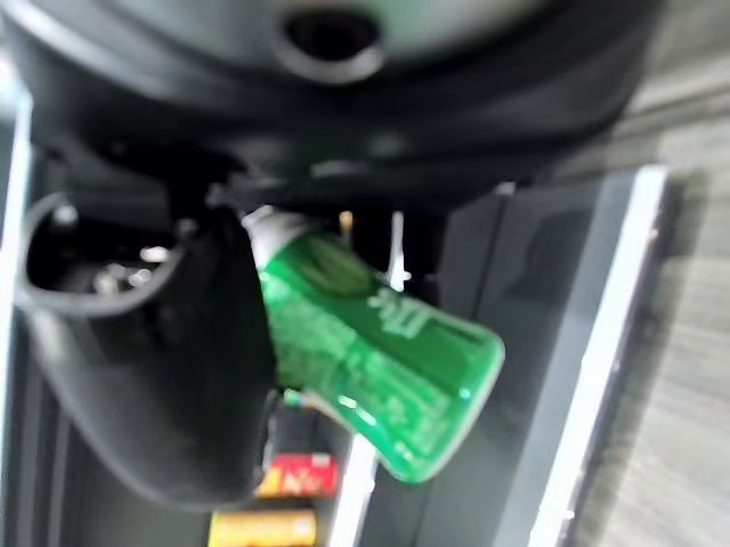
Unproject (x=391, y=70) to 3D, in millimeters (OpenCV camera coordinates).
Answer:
(3, -27, 43)

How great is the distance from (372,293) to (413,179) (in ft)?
0.12

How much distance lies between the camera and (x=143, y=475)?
65 millimetres

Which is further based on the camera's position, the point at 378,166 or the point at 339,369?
the point at 339,369

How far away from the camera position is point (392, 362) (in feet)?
0.27

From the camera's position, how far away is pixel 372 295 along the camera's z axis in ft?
0.30

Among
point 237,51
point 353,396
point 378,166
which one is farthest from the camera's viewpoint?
point 353,396

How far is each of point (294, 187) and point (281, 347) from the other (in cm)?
4.3

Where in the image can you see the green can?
[376,365]

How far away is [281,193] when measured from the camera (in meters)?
0.07

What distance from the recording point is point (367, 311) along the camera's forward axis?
3.51 inches

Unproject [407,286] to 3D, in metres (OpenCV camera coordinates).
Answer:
(0.018, 0.001, 0.141)

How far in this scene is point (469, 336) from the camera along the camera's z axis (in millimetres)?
88

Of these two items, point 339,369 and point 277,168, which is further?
point 339,369

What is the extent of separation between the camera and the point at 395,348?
0.09 metres

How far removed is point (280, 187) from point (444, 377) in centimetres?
5.7

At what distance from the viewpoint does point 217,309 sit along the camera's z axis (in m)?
0.06

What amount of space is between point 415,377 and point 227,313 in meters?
0.04
